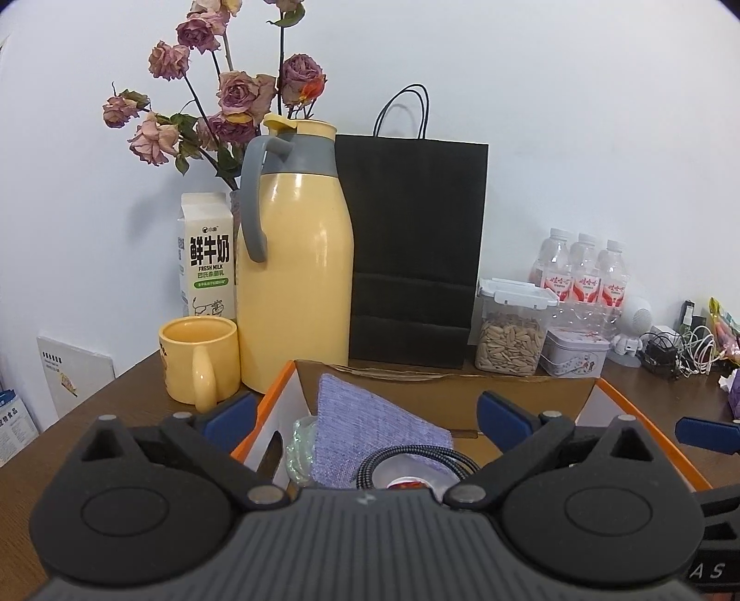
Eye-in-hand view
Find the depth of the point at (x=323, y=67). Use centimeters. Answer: About 50.9 centimeters.
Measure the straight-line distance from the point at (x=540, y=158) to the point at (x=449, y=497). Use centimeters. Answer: It's about 62.5 centimeters.
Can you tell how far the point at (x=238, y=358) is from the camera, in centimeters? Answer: Depth: 38.7 centimeters.
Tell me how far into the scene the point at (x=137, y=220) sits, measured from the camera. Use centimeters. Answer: The camera is 61.7 centimeters from the point at (x=137, y=220).
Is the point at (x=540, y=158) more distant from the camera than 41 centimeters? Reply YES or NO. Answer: YES
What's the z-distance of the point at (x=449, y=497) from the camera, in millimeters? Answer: Looks like 58 millimeters.
